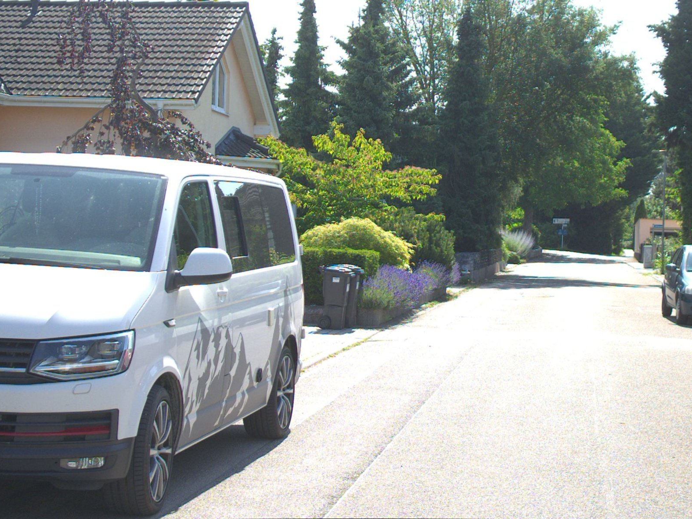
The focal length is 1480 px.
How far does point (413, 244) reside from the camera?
93.0 ft

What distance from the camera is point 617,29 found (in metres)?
54.5

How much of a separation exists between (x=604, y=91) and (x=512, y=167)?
437 centimetres

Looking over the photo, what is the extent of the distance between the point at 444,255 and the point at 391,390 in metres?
19.4

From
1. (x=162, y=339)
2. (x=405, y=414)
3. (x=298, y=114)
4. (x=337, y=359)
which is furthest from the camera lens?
(x=298, y=114)

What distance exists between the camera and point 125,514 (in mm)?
7471

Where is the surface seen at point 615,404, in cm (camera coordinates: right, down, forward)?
(232, 124, 1275)

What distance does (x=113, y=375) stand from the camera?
7.15m

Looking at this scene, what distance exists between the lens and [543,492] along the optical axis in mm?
8326

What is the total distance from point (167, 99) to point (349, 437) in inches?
805

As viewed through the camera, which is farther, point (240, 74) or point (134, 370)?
point (240, 74)

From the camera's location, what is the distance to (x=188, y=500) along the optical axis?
800cm

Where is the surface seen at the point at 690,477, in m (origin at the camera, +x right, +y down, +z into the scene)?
(2.11, 1.33, 9.11)

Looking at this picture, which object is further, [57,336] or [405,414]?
[405,414]

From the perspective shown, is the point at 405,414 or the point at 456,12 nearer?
the point at 405,414

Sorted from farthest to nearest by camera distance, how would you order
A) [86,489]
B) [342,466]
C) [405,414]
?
[405,414] → [342,466] → [86,489]

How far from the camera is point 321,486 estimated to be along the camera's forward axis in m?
8.50

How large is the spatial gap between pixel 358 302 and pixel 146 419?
15.2m

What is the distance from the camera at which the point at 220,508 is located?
25.2 ft

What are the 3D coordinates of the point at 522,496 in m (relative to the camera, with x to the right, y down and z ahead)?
(0.97, 1.30, 8.21)

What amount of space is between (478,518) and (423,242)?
25.4 metres

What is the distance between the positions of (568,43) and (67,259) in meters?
46.2

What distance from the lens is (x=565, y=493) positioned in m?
8.34
